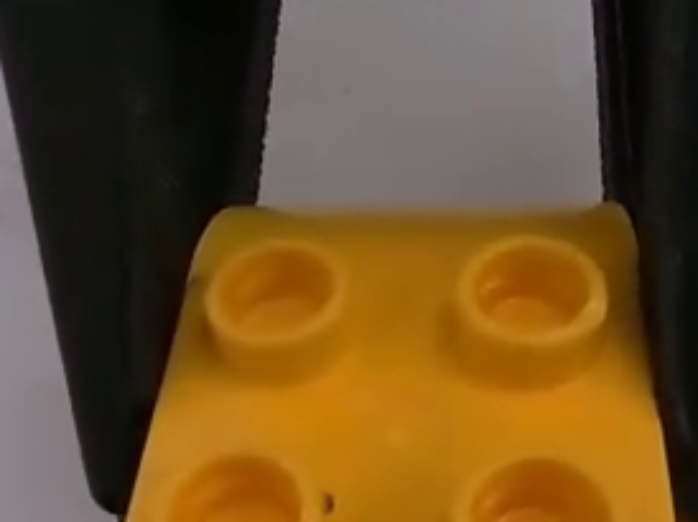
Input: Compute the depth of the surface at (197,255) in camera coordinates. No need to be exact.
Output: ~8 cm
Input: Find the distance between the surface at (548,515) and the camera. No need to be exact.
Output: ~6 cm
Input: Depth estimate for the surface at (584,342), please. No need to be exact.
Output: ~7 cm
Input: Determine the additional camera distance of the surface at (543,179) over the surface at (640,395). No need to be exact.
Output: ~9 cm
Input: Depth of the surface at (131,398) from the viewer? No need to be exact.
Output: ~8 cm
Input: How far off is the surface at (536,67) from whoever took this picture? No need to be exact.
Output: ~18 cm
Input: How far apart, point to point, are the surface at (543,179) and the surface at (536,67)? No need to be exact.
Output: ~3 cm
